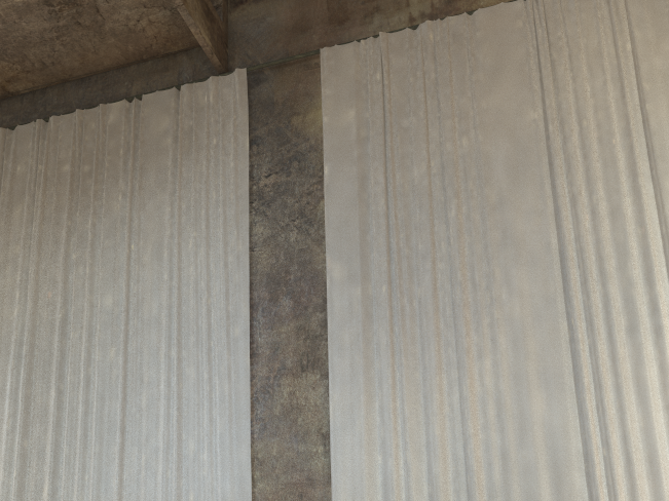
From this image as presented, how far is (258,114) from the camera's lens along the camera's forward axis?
38.8 feet

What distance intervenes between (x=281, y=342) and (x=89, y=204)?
339cm

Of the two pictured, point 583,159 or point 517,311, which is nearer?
point 517,311

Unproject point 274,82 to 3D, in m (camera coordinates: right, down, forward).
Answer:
(-0.77, -2.10, 11.99)

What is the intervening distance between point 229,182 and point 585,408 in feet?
16.7

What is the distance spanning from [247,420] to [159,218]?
3.00 m

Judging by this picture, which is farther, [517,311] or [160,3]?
[160,3]

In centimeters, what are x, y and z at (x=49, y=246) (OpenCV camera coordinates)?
(-367, -5, 1168)

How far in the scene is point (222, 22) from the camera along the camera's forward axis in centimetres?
1245

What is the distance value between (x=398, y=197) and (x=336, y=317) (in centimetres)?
157

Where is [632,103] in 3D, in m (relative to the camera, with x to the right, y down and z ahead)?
(3.18, -1.54, 10.23)

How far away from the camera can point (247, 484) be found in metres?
9.48

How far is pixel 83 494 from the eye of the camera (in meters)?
9.98

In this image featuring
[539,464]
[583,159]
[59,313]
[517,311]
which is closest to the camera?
[539,464]

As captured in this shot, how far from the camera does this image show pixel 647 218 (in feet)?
31.2

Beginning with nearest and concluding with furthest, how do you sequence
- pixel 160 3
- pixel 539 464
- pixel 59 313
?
pixel 539 464
pixel 59 313
pixel 160 3

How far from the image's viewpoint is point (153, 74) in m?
12.7

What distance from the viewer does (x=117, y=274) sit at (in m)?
11.2

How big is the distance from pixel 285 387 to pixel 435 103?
3.74m

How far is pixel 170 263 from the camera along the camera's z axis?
36.1ft

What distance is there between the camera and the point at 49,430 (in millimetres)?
10469

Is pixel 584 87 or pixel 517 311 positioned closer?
pixel 517 311

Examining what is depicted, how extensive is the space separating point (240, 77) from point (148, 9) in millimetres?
1444
